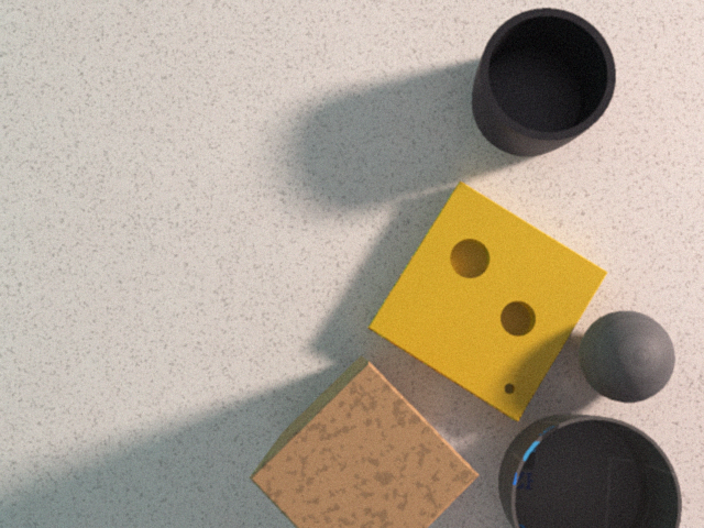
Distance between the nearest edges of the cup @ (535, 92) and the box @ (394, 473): 11 centimeters
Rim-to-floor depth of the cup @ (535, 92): 3 centimeters
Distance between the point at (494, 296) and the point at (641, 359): 7 centimeters
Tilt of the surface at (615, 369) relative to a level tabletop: 35°
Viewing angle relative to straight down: 5°
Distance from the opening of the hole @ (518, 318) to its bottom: 1 centimeter
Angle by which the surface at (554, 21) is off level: 88°
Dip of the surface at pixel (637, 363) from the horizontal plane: 9°
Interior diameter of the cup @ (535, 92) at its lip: 5 centimeters
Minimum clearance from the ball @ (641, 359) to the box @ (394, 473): 7 centimeters
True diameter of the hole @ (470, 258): 2 centimeters
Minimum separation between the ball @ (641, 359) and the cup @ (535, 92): 8 centimeters
